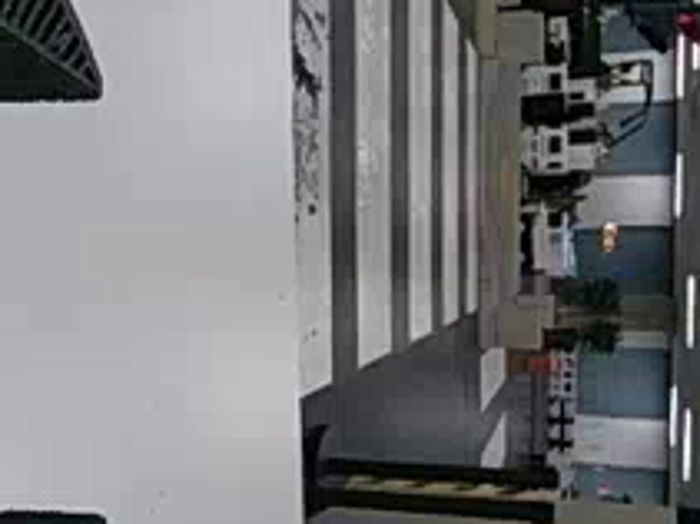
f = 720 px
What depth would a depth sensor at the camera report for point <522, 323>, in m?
The z-distance from the camera to point <522, 323> is 6.72 metres.
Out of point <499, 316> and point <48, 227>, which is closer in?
Looking at point <499, 316> and point <48, 227>, the camera sits closer to point <48, 227>.
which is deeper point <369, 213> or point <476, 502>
Of point <369, 213> and point <476, 502>, the one farther from the camera is point <369, 213>.
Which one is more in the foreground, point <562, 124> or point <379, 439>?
Comparing point <562, 124> and point <379, 439>, the smaller distance from the camera belongs to point <379, 439>.
